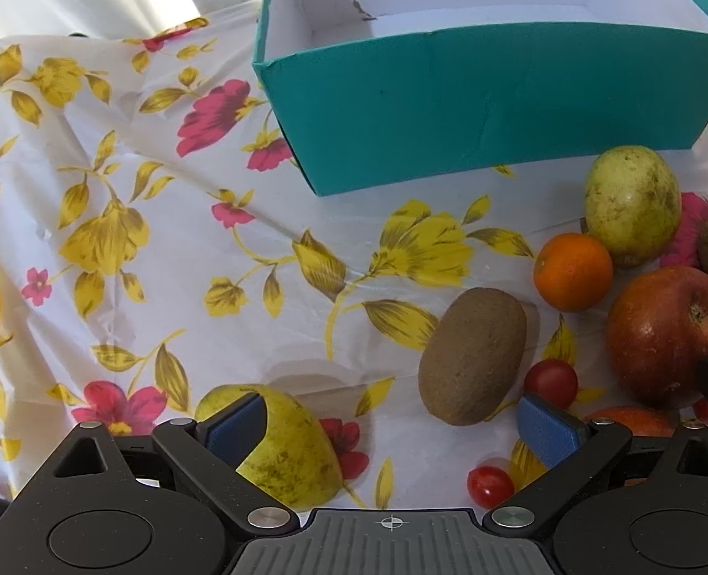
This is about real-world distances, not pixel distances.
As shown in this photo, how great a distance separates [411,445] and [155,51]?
17.71 inches

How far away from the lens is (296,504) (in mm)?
160

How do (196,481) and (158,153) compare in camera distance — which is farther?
(158,153)

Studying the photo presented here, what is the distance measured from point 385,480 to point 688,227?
0.789ft

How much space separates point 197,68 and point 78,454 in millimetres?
380

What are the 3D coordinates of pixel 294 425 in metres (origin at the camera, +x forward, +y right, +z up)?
(0.164, -0.025, -0.057)

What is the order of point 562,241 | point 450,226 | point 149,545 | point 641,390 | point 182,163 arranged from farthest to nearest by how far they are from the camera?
point 182,163
point 450,226
point 562,241
point 641,390
point 149,545

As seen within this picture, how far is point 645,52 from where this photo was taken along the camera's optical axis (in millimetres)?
146

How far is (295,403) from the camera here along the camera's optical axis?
6.91 inches

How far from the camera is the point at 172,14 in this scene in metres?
0.394

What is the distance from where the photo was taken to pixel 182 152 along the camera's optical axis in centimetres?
30.5

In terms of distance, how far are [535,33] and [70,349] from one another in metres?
0.330

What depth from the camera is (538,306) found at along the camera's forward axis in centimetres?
20.5

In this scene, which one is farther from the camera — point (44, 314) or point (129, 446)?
point (44, 314)

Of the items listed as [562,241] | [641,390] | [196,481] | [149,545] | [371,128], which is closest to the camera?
[149,545]

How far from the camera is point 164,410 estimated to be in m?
0.227

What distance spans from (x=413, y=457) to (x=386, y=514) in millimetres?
139

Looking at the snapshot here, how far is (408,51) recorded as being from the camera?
158mm

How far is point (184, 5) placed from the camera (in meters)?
0.378

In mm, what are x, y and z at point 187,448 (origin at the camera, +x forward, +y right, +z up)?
(82, -38, -35)

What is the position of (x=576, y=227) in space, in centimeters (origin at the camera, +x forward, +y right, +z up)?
(21.6, 13.0, 3.6)

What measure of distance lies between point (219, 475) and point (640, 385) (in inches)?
6.84

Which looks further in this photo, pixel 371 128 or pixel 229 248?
pixel 229 248
